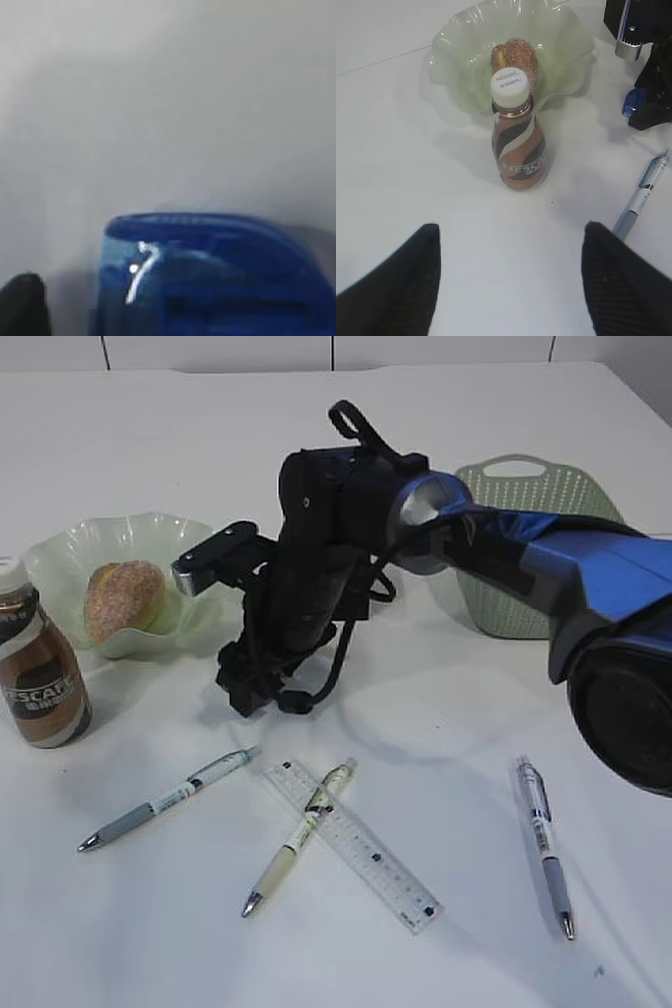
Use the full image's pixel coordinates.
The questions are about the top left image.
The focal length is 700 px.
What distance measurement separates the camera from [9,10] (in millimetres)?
130

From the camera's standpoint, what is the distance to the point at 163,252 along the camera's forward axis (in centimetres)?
11.3

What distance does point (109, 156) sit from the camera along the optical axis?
0.128 metres

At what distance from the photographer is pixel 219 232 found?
11.4cm

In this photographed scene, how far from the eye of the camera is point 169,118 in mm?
127

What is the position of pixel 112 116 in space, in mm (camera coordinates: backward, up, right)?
(-128, 9, -10)

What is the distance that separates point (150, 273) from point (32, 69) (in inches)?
1.75

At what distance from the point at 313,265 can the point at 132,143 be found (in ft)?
0.129

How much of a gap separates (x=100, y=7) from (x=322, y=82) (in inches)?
1.67

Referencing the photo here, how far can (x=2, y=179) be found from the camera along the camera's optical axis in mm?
130

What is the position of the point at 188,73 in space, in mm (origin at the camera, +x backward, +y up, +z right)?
(-127, 17, 4)

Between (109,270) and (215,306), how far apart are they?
18mm

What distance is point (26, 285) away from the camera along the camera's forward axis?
11.5 cm

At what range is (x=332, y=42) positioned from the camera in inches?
4.90
